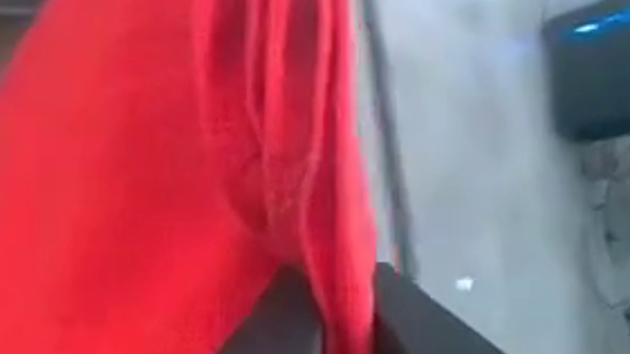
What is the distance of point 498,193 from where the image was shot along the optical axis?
264.6 centimetres

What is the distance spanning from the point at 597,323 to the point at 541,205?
556 millimetres

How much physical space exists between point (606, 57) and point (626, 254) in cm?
83.0

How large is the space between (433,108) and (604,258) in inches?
48.74

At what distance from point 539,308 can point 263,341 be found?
9.021ft

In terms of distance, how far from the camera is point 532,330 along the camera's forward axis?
2610 millimetres

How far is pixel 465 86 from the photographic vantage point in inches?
103.72

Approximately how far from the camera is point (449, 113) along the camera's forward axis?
2.514 m

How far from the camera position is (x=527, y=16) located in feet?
10.337

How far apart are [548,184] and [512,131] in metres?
0.291

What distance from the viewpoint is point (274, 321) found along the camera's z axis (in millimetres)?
82

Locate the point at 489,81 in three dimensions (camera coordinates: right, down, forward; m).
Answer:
(0.645, -0.356, 2.777)

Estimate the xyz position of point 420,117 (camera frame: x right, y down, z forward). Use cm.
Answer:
(33.3, -19.2, 237.8)

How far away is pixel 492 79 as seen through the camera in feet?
9.173

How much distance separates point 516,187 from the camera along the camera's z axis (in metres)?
2.752

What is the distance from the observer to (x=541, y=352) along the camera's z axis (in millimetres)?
2614

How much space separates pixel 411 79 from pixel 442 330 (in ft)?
7.702

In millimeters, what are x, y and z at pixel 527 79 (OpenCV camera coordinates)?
(852, -395, 3017)
